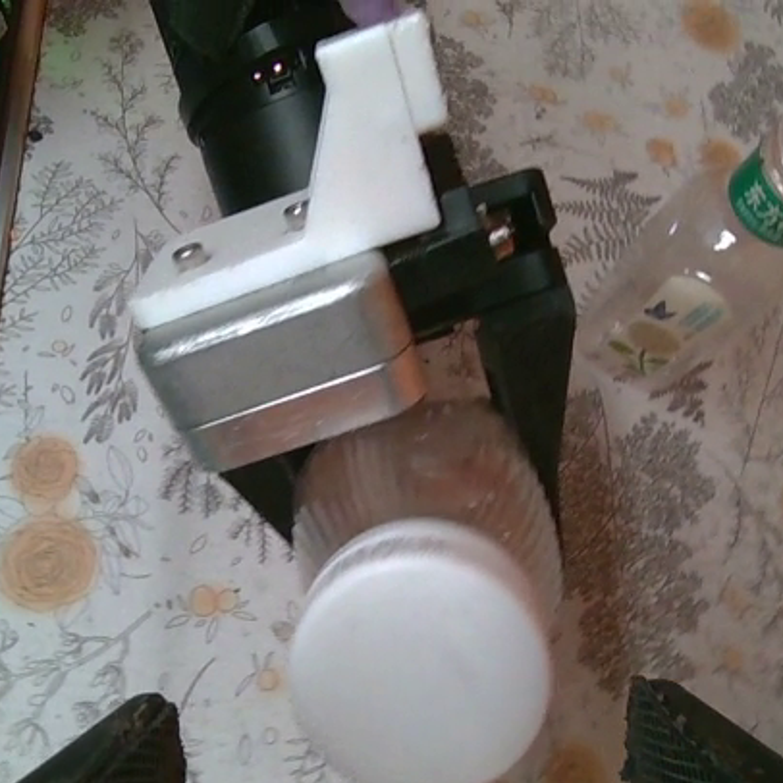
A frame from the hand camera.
- In a horizontally flipped copy of this photo, is the white cap seen at (419, 660) to the right or left of the white bottle seen at (720, 255)?
= right
- Would a sideways shift to the camera's right take the gripper away from or toward the white bottle seen at (720, 255)?
= toward
- If you spun the picture half a turn, which of the white cap seen at (419, 660) or the white bottle seen at (720, 255) would sit higher in the frame?
= the white cap
- Suppose a depth sensor's output is colored so far things are bright and near things are dark. Which of the white cap seen at (419, 660) or the white bottle seen at (720, 255) shows up darker?
= the white cap
